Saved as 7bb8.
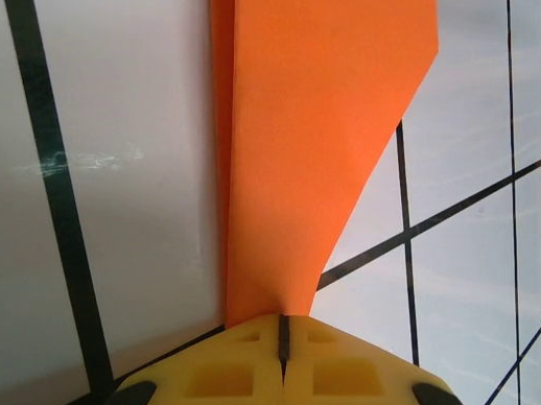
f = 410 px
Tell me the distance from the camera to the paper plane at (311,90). 9.8cm.
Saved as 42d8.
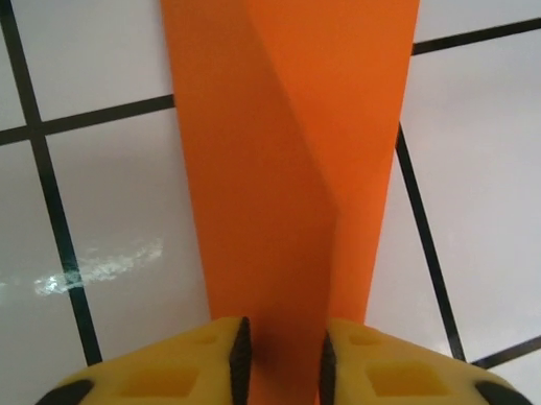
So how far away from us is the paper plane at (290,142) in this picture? 11.2cm.
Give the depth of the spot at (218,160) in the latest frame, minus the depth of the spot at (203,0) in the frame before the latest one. 2.8cm.
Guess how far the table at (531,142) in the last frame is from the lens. 13.2cm.
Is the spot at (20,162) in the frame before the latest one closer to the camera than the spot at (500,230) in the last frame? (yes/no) Yes.
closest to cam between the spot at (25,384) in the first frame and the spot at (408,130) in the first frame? The spot at (25,384) in the first frame.
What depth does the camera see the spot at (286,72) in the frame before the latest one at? 9.3cm.
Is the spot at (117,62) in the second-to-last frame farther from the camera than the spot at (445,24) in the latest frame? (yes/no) No.
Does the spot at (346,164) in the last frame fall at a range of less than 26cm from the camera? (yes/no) Yes.
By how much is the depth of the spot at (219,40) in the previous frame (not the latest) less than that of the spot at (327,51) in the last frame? 3.5cm.
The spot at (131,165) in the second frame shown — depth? 11.4cm.
